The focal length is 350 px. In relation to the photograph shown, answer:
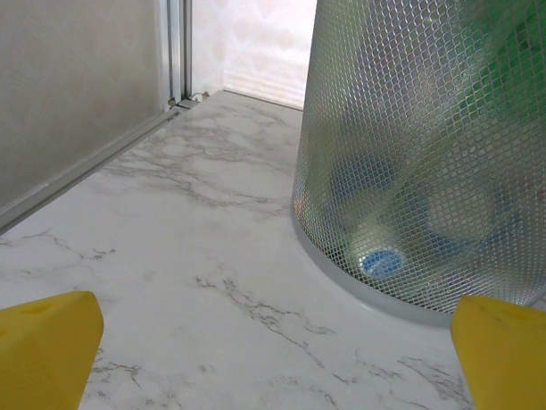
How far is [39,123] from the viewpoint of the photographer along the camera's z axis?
327 mm

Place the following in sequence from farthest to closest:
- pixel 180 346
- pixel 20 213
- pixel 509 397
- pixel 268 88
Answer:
pixel 268 88 > pixel 20 213 > pixel 180 346 > pixel 509 397

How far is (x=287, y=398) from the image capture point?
0.184m

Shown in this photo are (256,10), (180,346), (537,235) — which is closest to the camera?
(537,235)

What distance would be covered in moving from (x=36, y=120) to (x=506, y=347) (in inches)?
15.10

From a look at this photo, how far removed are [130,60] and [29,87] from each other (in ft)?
0.464

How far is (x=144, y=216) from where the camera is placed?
10.97 inches

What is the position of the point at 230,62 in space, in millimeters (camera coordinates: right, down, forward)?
(-61, -203, 497)

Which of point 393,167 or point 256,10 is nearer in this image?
point 393,167

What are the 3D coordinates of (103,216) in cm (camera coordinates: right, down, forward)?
(-13.2, 0.9, 27.2)

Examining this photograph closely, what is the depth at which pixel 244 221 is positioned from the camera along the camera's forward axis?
11.42 inches

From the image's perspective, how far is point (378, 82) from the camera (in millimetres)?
162

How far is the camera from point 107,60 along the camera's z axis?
384mm

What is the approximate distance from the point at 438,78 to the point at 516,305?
0.323 ft

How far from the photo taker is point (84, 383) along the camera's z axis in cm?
9.0

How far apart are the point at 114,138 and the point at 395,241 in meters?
0.374

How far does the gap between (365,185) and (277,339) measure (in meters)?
0.105

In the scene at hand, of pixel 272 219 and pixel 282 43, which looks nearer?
pixel 272 219

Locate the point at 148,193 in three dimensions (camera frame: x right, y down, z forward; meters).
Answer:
(-0.108, -0.010, 0.303)

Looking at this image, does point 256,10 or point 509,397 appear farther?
point 256,10

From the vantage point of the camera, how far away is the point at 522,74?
13.2cm

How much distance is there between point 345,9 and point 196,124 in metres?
0.276

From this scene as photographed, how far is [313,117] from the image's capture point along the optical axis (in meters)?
0.227
